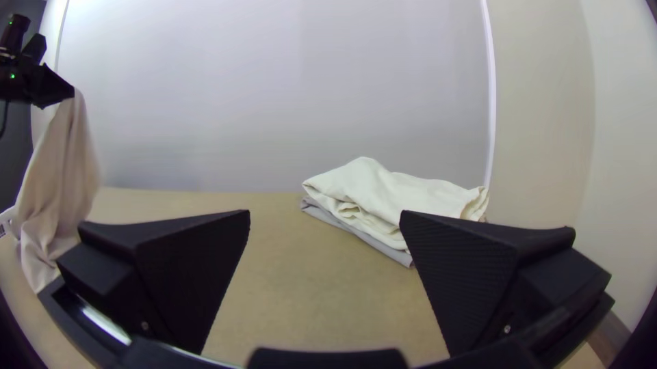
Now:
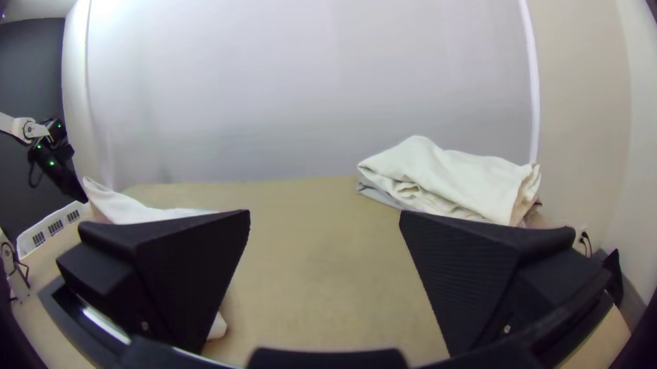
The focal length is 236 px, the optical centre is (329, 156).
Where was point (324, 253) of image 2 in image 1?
[263, 269]
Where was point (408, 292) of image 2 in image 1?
[345, 311]
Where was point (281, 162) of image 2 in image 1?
[229, 176]
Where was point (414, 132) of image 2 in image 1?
[362, 154]
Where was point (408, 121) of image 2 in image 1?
[358, 142]
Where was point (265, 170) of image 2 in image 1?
[214, 183]
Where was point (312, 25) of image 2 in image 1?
[272, 40]
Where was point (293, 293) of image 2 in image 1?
[231, 306]
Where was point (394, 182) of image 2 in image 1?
[336, 202]
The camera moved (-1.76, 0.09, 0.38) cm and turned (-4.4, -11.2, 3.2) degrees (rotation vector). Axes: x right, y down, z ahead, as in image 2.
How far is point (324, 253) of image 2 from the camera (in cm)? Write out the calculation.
In image 1: (263, 269)
Lens distortion: too large to triangulate
Estimated depth: about 29.8 cm
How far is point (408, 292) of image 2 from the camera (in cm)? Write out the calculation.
In image 1: (345, 311)
Lens distortion: too large to triangulate
Estimated depth: about 21.0 cm
